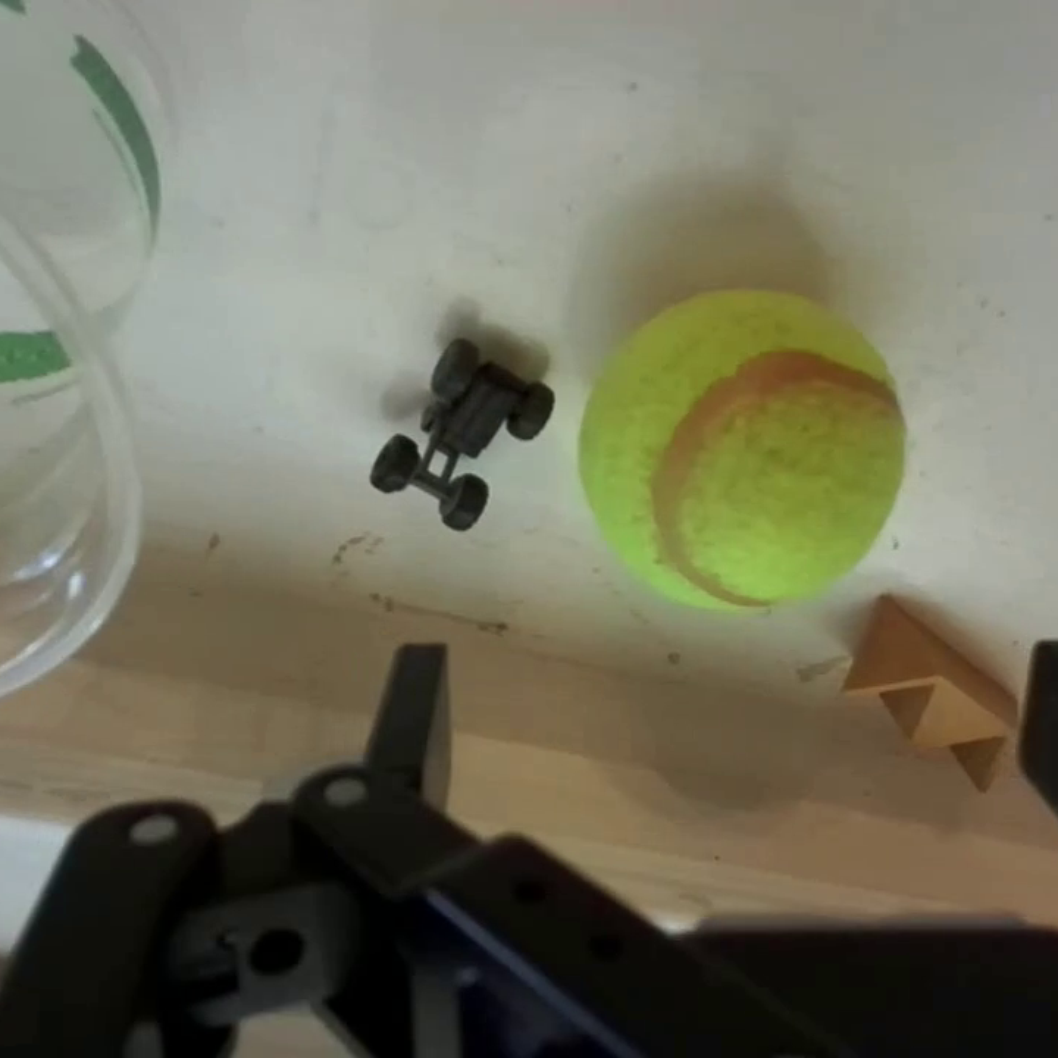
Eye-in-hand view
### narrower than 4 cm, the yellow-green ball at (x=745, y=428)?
Nope

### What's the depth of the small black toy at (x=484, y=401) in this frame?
It's about 22.7 cm away.

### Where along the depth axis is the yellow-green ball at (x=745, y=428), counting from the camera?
Looks like 18.4 cm.

